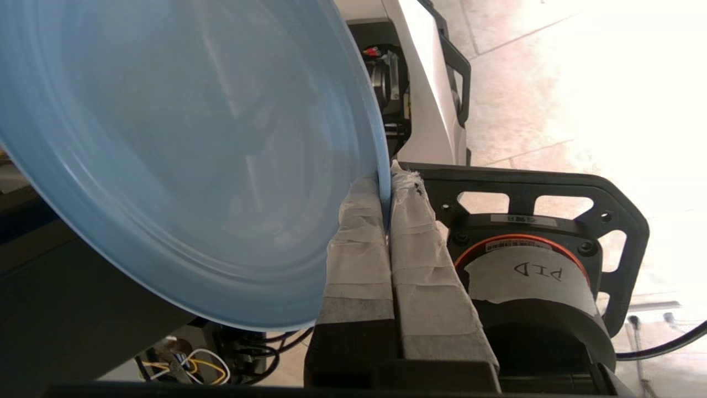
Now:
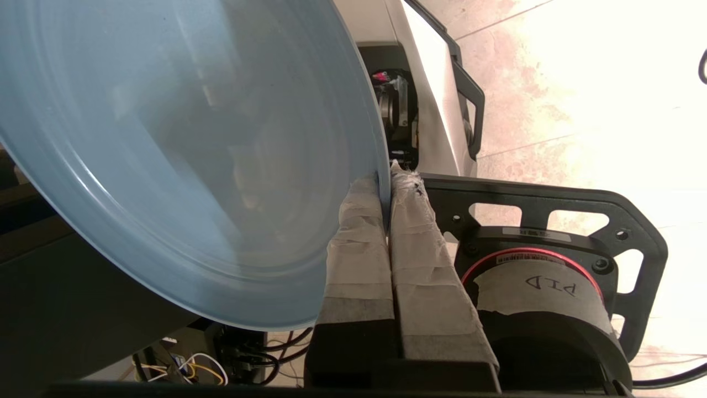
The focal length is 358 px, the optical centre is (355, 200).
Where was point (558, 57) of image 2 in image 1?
[638, 44]
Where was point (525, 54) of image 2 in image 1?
[603, 43]
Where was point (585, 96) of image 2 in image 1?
[663, 81]
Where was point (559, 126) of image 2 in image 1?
[633, 112]
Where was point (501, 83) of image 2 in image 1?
[576, 73]
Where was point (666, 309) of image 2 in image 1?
out of view
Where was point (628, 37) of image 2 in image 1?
out of view
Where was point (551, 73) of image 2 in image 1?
[629, 61]
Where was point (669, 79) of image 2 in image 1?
out of view
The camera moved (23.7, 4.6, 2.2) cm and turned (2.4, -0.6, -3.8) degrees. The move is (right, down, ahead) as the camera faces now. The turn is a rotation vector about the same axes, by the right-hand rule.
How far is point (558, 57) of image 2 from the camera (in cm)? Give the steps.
In image 1: (638, 44)
Lens distortion: small
Corrected for the turn = (638, 44) rotated by (-2.4, 0.6, 3.8) degrees = (649, 79)
Disparity in x = 649 - 558 = 91 px
Pixels from centre = 649 - 355 = 294 px
Depth = (focal length * move right - pixels from centre * move ahead) / disparity = (358 * 23.7 - 294 * 2.2) / 91 = (8484.6 - 646.8) / 91 = 7837.8 / 91 = 86.1 cm
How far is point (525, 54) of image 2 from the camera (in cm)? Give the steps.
In image 1: (603, 43)
Lens distortion: small
Corrected for the turn = (603, 43) rotated by (-2.4, 0.6, 3.8) degrees = (614, 76)
Disparity in x = 614 - 525 = 89 px
Pixels from centre = 614 - 355 = 259 px
Depth = (focal length * move right - pixels from centre * move ahead) / disparity = (358 * 23.7 - 259 * 2.2) / 89 = (8484.6 - 569.8) / 89 = 7914.8 / 89 = 88.9 cm
